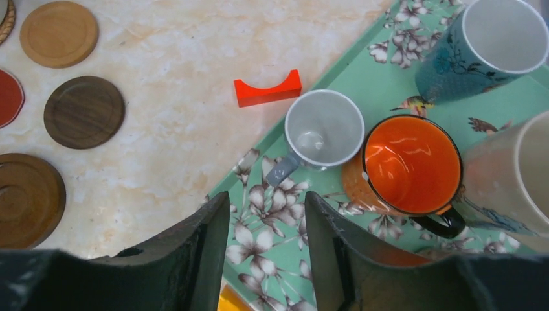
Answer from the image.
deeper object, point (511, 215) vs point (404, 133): point (404, 133)
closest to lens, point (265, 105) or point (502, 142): point (502, 142)
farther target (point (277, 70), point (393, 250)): point (277, 70)
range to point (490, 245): 313 mm
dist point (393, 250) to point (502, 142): 194 mm
